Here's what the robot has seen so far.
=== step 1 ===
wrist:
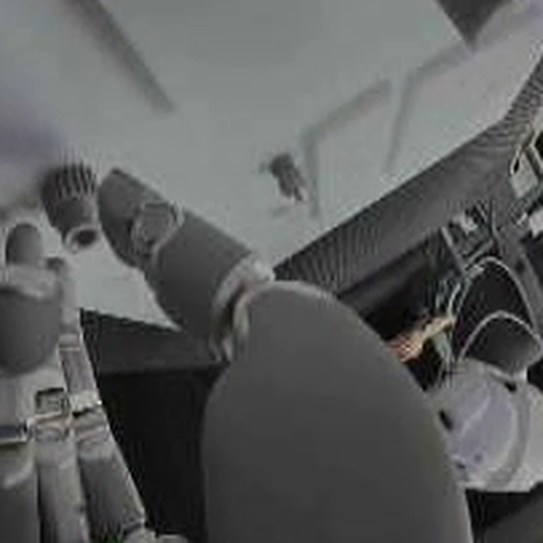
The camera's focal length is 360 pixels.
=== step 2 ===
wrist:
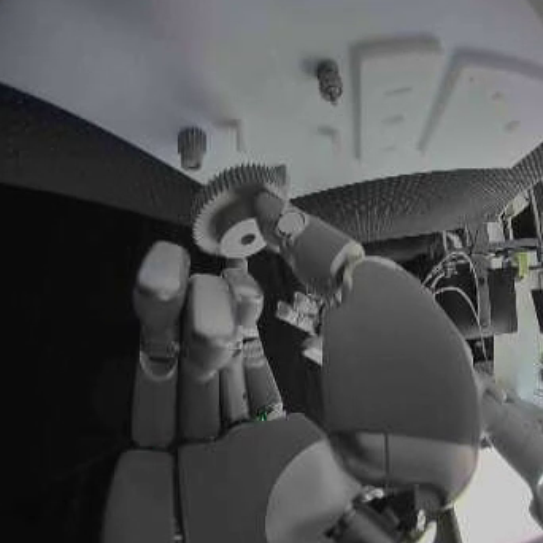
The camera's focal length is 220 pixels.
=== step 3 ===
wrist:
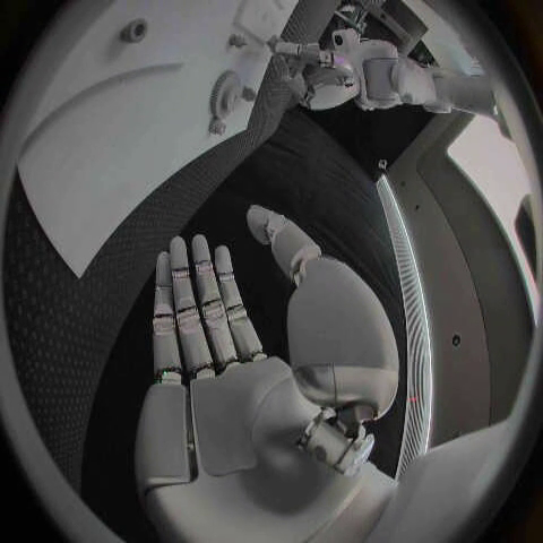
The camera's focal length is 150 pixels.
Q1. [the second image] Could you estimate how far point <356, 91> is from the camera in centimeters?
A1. 11.6

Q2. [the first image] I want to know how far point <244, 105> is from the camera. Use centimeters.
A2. 14.5

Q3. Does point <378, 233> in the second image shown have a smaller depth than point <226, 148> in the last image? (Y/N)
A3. N

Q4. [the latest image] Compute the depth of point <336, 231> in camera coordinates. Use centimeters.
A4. 117.2

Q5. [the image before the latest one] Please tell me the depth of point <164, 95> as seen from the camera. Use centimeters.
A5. 10.9

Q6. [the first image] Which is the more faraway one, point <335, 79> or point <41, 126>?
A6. point <335, 79>

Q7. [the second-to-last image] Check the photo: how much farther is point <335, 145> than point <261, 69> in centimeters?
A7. 7.5

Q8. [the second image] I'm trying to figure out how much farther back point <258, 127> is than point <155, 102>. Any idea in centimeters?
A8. 4.3

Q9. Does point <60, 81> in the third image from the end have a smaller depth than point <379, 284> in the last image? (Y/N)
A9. Y

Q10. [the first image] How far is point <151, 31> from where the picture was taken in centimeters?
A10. 8.8

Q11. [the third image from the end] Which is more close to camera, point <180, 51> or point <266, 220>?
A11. point <180, 51>

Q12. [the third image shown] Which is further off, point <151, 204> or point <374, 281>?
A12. point <374, 281>

